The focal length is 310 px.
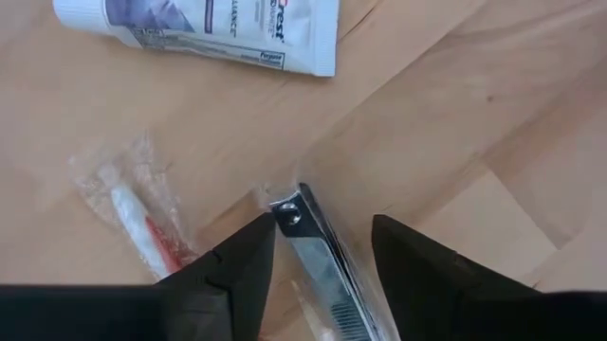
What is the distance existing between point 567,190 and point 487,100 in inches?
1.82

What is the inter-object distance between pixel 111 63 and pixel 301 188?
0.093m

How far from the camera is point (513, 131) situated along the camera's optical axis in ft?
0.391

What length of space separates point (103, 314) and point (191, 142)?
0.310 ft

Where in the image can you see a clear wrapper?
[318, 256]

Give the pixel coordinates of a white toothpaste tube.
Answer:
[205, 28]

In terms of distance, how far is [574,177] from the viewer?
0.118 m

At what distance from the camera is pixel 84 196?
122 millimetres

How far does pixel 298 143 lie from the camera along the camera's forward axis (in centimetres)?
12.1

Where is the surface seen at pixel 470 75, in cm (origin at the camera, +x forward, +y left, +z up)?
(12.1, -6.7, 3.8)

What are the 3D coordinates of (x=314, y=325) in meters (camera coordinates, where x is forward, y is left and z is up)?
(0.118, -0.005, -0.059)

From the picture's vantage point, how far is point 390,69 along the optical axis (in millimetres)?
122

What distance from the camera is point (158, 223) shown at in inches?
4.77

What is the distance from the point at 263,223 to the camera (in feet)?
0.314

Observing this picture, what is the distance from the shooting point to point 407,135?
0.120 meters

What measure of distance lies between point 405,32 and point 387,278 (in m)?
0.094
